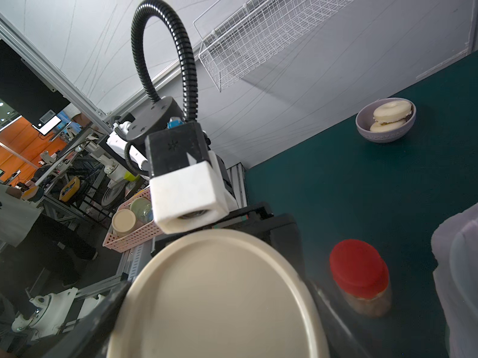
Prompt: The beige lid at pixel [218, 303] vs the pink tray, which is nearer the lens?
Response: the beige lid

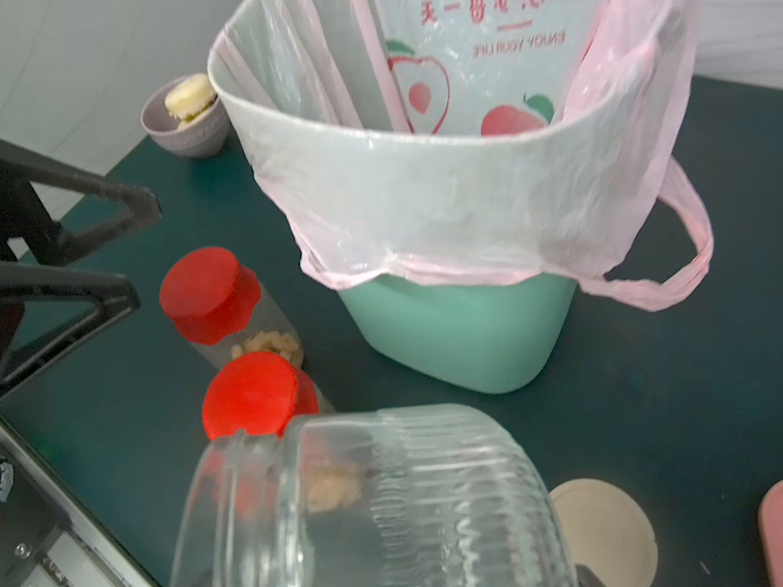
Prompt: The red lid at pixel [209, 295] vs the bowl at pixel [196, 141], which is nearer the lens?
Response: the red lid

